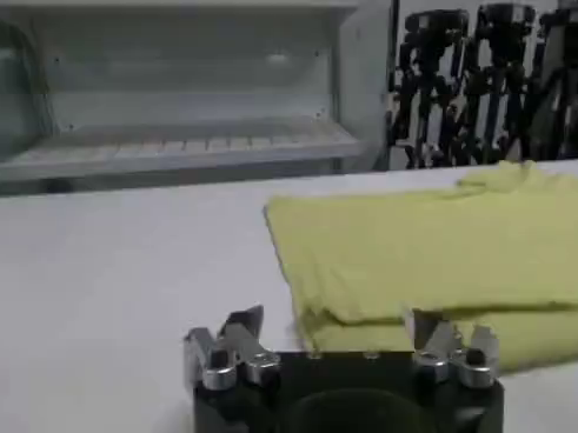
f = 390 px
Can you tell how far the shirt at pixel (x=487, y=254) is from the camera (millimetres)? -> 349 mm
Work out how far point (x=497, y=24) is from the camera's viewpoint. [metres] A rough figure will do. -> 1.15 m
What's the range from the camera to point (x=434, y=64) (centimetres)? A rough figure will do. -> 111 cm
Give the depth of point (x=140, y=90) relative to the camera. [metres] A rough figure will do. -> 1.25 m
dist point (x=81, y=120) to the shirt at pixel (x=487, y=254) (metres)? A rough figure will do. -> 1.27 m
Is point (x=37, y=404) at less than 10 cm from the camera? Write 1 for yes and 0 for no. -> 0
